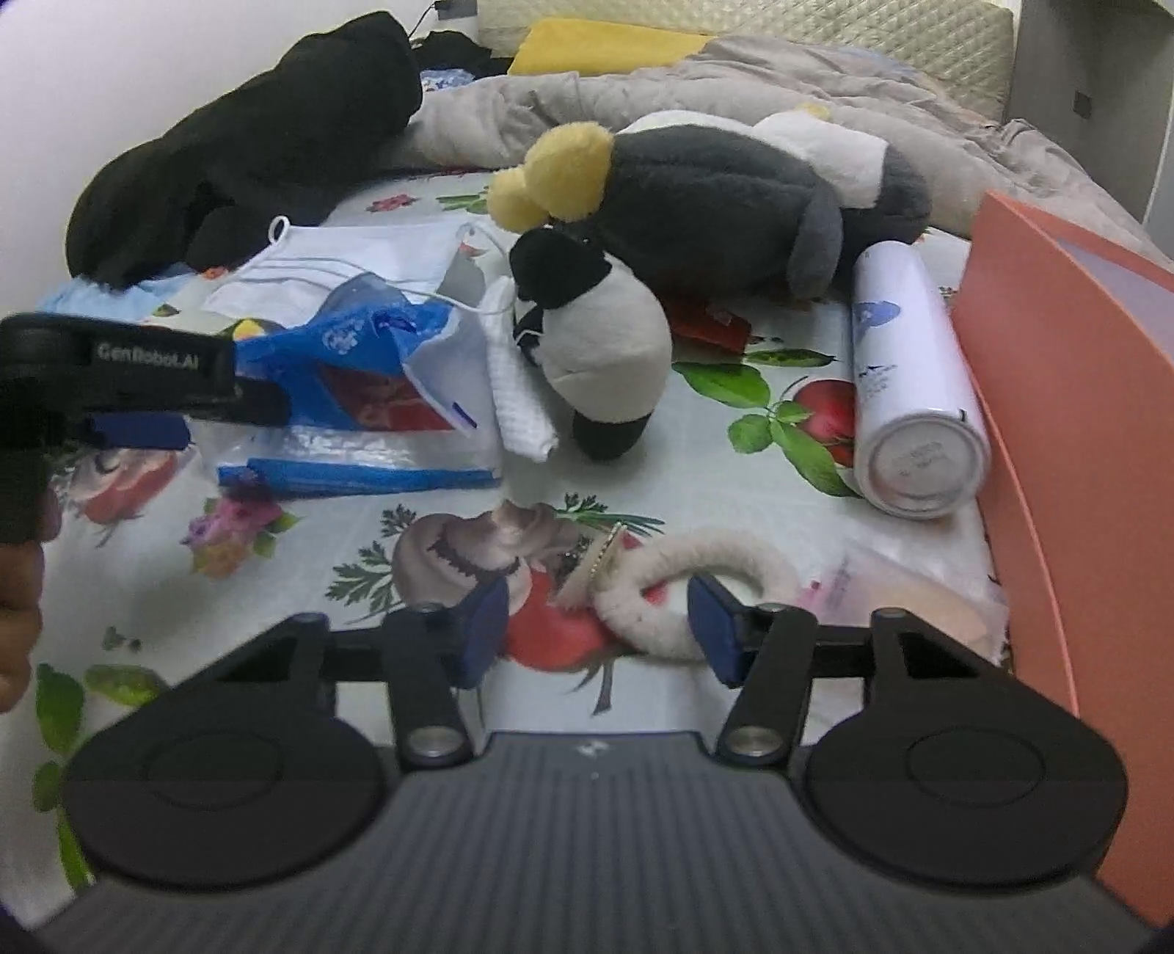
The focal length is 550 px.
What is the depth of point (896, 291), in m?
0.25
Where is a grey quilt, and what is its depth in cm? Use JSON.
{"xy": [486, 124], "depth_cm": 55.4}
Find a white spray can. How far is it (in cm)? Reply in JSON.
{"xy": [923, 448], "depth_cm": 18.9}
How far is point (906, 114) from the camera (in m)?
0.59
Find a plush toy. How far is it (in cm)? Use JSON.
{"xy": [596, 336], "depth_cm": 19.0}
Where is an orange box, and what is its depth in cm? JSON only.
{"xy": [1049, 514], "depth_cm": 15.1}
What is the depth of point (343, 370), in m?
0.21
